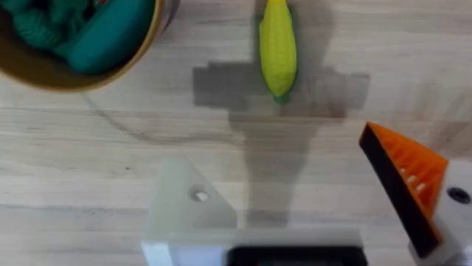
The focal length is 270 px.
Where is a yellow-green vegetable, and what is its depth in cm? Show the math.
Position in the image: (278, 48)
Opposite edges: (260, 53), (296, 51)
Size in pixels = √((296 − 260)² + (53 − 51)²) = 36 px
True size ≈ 3.3 cm
Distance = focal length × true size / size in pixels = 270 × 3.3 / 36 = 24.8 cm
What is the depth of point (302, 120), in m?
0.300
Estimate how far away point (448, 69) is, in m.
0.282
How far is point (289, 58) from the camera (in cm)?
23.9
